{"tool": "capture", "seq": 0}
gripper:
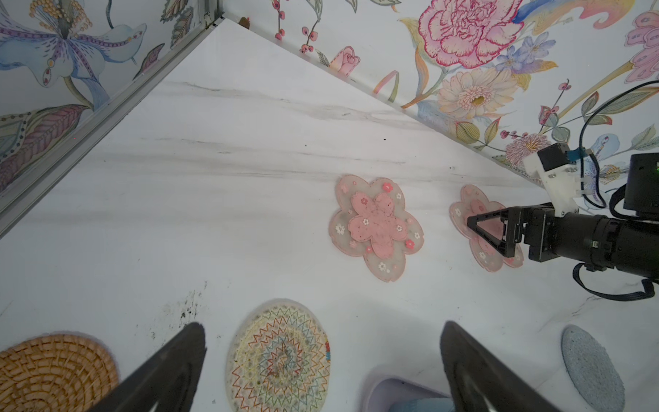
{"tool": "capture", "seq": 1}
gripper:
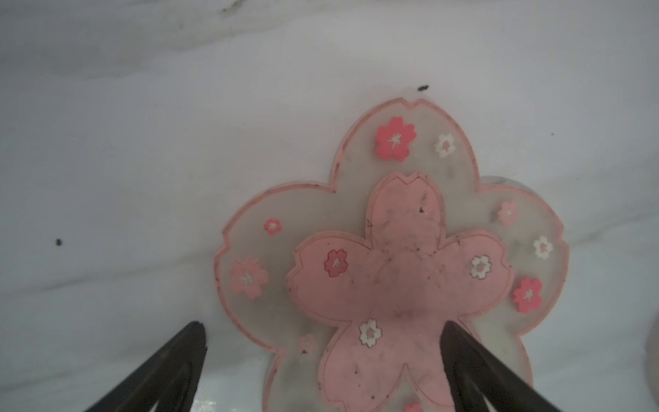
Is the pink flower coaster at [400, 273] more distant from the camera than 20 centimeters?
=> no
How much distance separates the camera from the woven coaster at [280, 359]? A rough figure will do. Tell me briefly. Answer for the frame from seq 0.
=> Approximately 25 centimeters.
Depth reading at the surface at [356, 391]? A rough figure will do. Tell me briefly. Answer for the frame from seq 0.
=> 27 centimeters.
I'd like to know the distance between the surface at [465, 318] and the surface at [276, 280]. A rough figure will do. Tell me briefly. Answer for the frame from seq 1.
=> Just about 9 centimeters.
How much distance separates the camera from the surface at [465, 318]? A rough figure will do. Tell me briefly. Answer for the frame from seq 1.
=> It's about 11 centimeters away.
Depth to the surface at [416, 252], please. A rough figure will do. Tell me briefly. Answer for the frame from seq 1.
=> It's about 11 centimeters away.
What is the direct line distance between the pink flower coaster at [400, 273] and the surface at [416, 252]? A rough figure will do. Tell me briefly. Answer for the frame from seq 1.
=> ~1 centimeter
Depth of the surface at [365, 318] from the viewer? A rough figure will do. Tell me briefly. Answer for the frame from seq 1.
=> Estimated at 11 centimeters.
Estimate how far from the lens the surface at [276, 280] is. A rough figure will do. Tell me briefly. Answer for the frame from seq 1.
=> Somewhere near 10 centimeters.
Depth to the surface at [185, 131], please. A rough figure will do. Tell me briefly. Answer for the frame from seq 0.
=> Close to 32 centimeters.
